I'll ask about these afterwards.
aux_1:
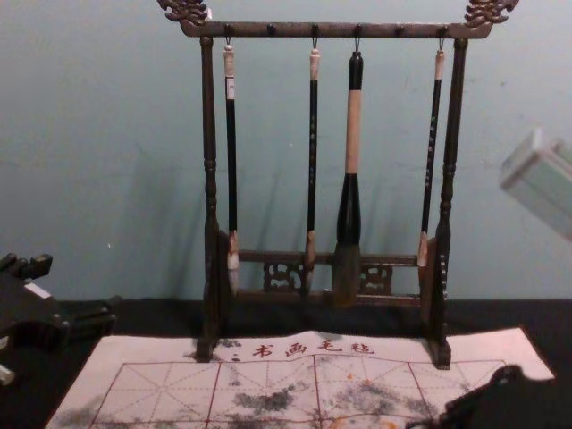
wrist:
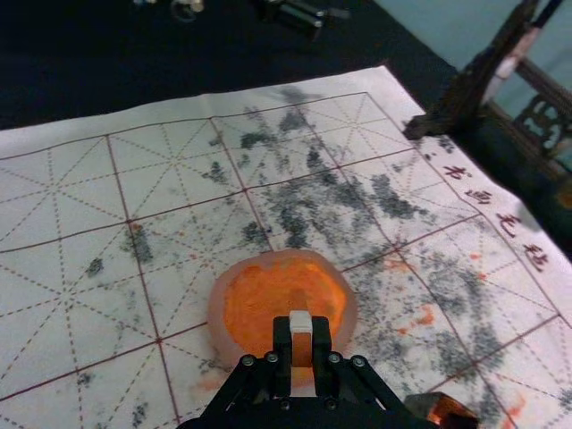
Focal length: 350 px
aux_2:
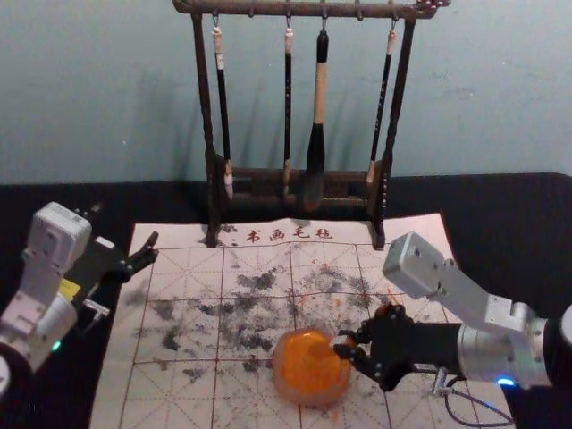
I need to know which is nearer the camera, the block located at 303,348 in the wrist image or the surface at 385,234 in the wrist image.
the block located at 303,348 in the wrist image

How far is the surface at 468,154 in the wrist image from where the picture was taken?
about 38.2cm

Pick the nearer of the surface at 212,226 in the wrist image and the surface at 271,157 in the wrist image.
the surface at 212,226 in the wrist image

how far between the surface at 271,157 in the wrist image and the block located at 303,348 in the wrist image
about 22.3cm

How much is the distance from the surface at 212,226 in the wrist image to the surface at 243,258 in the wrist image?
about 3.9cm

